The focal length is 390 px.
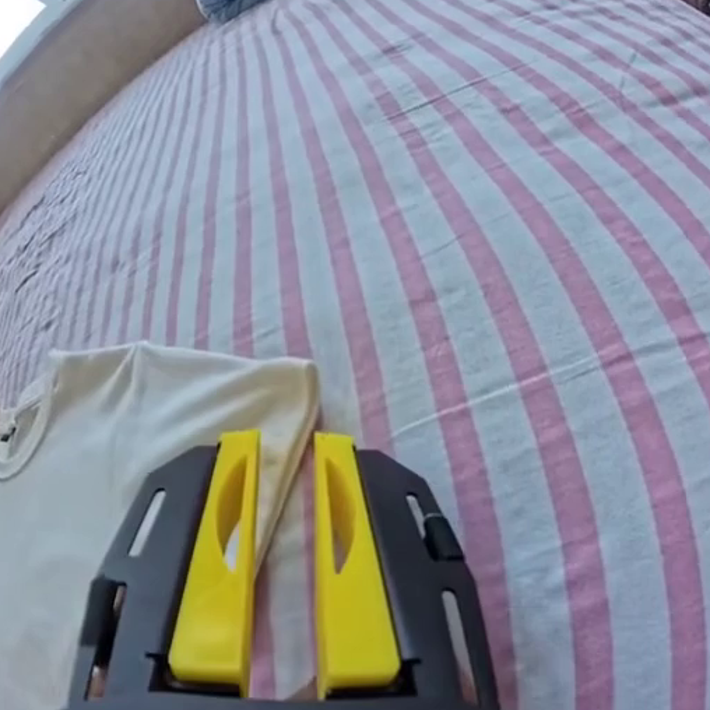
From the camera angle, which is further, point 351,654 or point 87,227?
point 87,227

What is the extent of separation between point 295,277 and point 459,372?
0.128 meters

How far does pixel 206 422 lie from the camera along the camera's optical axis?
8.49 inches

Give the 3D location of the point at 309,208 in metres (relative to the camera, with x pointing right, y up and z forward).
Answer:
(-0.031, 0.110, 0.287)

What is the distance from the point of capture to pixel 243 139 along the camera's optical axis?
1.312ft

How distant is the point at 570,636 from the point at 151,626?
0.147m

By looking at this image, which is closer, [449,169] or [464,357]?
[464,357]

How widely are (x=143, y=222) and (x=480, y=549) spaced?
46.7cm

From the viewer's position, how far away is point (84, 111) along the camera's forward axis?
119.5 cm

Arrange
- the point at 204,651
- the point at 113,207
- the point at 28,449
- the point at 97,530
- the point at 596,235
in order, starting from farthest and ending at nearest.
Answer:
the point at 113,207, the point at 28,449, the point at 97,530, the point at 596,235, the point at 204,651

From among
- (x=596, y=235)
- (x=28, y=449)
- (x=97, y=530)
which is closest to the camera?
(x=596, y=235)

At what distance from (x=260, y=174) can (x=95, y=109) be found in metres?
1.503

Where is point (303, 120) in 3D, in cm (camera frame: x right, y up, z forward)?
(-4.1, 23.3, 35.9)

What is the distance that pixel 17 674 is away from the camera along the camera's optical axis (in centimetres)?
19.2

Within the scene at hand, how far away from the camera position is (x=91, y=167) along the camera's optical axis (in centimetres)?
69.4

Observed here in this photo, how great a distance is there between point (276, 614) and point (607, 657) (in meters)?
0.151

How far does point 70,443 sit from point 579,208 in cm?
41.8

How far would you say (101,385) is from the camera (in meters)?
0.297

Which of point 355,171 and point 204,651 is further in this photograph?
point 355,171

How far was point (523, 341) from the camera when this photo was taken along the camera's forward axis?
0.177m

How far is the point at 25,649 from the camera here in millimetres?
202

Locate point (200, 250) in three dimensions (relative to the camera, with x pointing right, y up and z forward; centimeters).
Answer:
(-13.1, 9.6, 32.7)

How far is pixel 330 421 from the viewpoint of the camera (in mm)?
199
